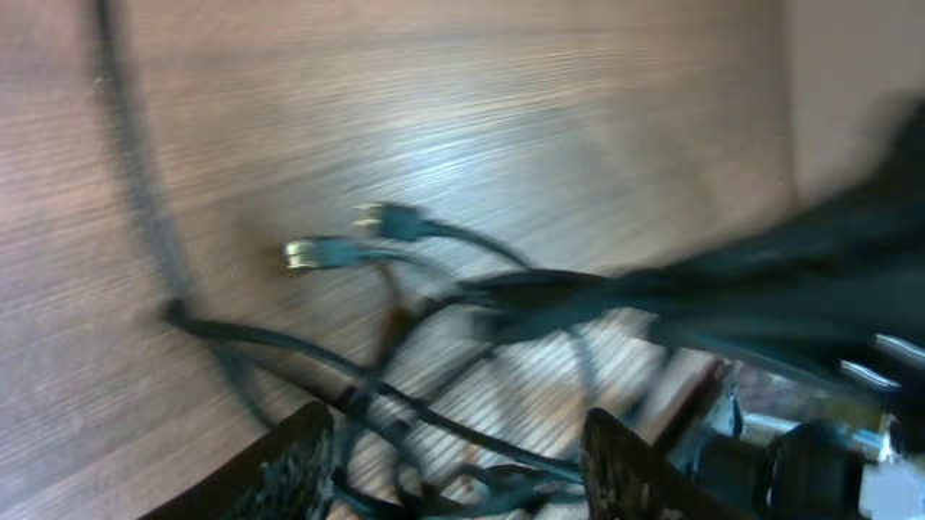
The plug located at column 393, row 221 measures 0.020 m across.
